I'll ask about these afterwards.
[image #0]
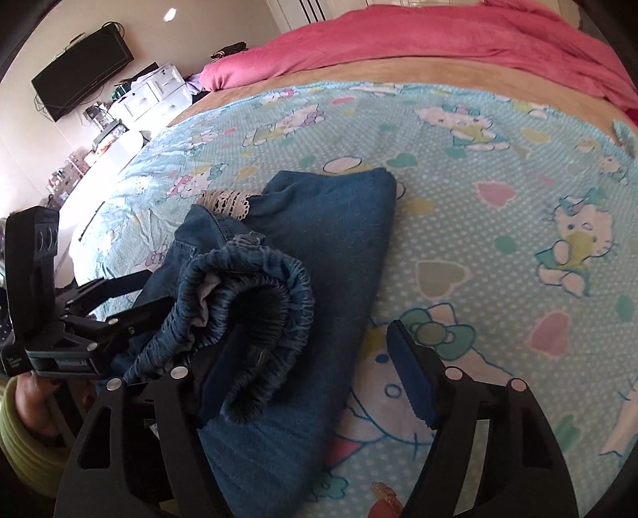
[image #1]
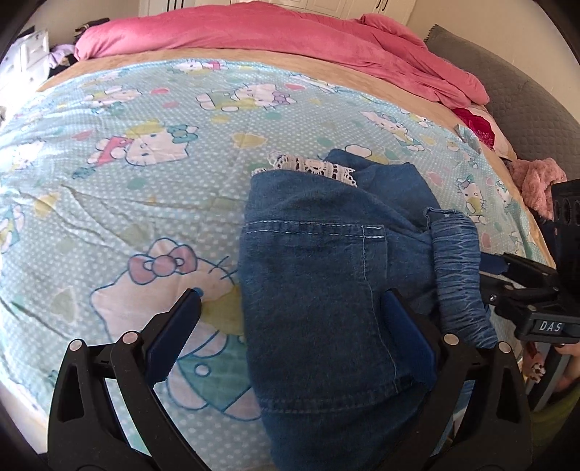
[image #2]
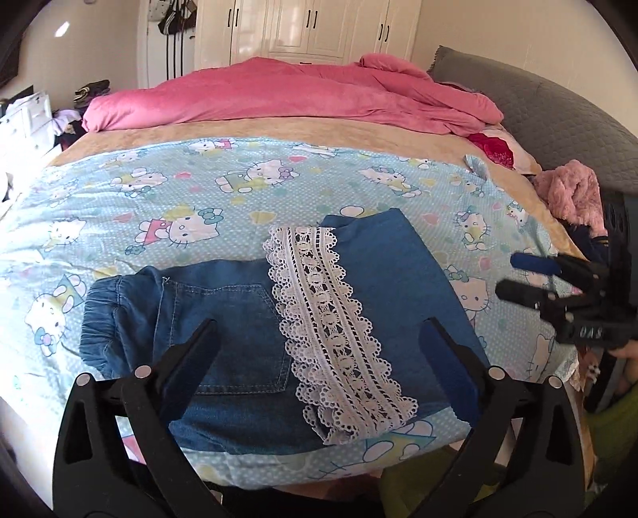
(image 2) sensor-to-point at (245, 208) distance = 33 centimeters.
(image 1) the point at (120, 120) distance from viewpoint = 19 centimeters.
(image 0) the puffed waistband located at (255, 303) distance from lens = 11 centimeters.
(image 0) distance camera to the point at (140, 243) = 28 centimeters.
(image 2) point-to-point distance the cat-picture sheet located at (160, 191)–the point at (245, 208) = 16 centimeters.
